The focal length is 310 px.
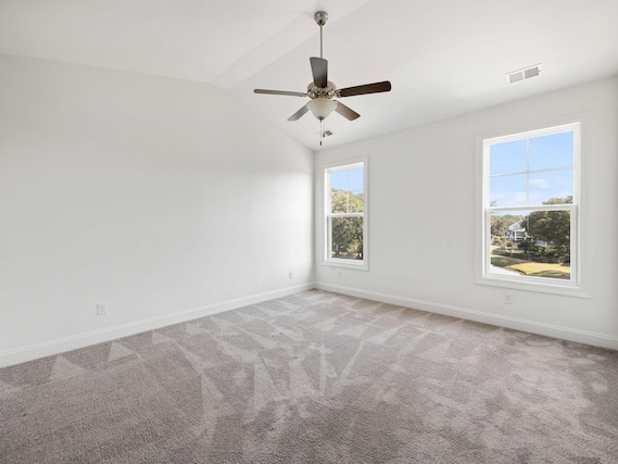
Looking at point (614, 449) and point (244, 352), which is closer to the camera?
point (614, 449)

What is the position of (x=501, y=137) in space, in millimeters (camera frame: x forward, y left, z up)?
(3620, -2215, 1090)

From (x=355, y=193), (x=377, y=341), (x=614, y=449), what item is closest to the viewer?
(x=614, y=449)

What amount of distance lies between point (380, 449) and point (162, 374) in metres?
1.80

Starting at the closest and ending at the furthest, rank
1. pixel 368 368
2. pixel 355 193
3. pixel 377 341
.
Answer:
1. pixel 368 368
2. pixel 377 341
3. pixel 355 193

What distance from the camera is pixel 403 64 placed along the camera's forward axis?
10.5ft

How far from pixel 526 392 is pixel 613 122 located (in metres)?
2.60

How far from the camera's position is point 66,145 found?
296cm

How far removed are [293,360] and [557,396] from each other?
197 cm

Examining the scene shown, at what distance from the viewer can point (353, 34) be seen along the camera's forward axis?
2915 mm

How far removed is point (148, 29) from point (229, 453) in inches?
130

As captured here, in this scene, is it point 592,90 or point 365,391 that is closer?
point 365,391

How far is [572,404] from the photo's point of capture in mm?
2112

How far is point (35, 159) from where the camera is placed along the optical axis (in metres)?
2.79

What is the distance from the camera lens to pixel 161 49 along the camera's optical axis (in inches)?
119

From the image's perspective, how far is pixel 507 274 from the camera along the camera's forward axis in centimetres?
369

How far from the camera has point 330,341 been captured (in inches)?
126

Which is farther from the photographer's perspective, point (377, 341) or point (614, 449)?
point (377, 341)

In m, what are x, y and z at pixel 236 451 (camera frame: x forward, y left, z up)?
(1.67, 0.40, -1.19)

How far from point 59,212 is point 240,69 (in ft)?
8.03

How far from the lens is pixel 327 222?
18.3ft

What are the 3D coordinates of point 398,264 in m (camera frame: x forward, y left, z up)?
(4.55, -1.30, -0.48)

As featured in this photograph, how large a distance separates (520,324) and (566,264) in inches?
31.0
